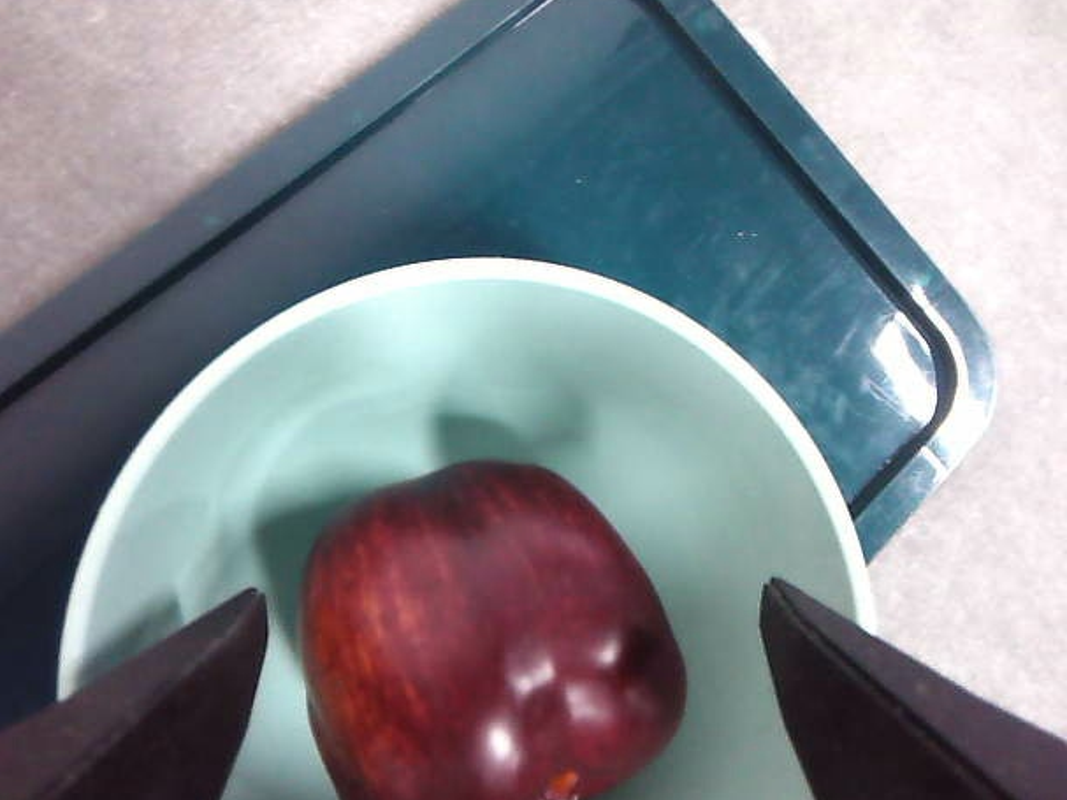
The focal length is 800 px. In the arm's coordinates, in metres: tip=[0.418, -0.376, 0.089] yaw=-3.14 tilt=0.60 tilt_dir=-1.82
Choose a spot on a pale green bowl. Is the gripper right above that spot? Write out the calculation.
Pale green bowl: pixel (420, 368)
Where the gripper would land: (523, 606)
Offset right in the image ~ -0.016 m
Offset up in the image ~ 0.046 m
Image right, in the arm's axes = (cos(yaw), sin(yaw)) = (cos(-3.14), sin(-3.14)) = (-1.000, -0.002)
Image up, in the arm's axes = (-sin(yaw), cos(yaw)) = (0.002, -1.000)
Move = offset right * image right + offset up * image up = -0.016 * (-1.000, -0.002) + 0.046 * (0.002, -1.000) = (0.016, -0.046) m
New position = tip + move = (0.418, -0.376) + (0.016, -0.046) = (0.434, -0.422) m
Distance to move = sqrt(0.016**2 + (-0.046)**2) = 0.049 m
Lined up (within 0.02 m)? 0.049 >= 0.02, so no
